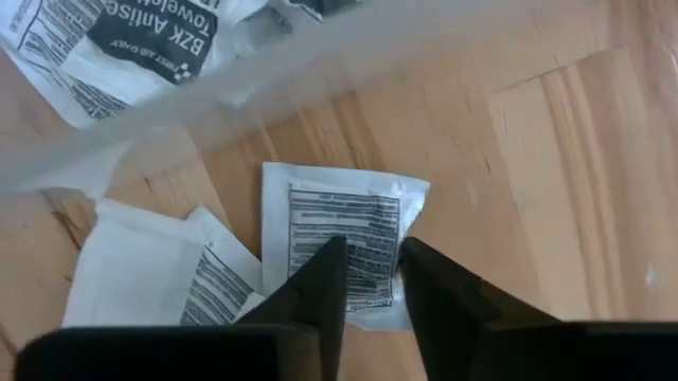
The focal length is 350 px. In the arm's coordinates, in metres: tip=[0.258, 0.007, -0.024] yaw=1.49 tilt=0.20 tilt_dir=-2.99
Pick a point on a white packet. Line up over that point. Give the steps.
White packet: pixel (323, 202)
Spot straight below the gripper: (378, 249)
Offset right in the image ≈ -0.016 m
Offset up in the image ≈ 0.018 m
Image right, in the arm's axes = (cos(yaw), sin(yaw)) = (cos(1.49), sin(1.49)) = (0.081, 0.997)
Image up, in the arm's axes = (-sin(yaw), cos(yaw)) = (-0.997, 0.081)
Move = offset right × image right + offset up × image up = -0.016 × (0.081, 0.997) + 0.018 × (-0.997, 0.081) = (-0.019, -0.014) m
Goal = tip + move = (0.258, 0.007) + (-0.019, -0.014) = (0.239, -0.007) m
Length of the move = √((-0.019)² + (-0.014)²) = 0.024 m
Already lined up (within 0.02 m)? 0.024 ≥ 0.02, so no
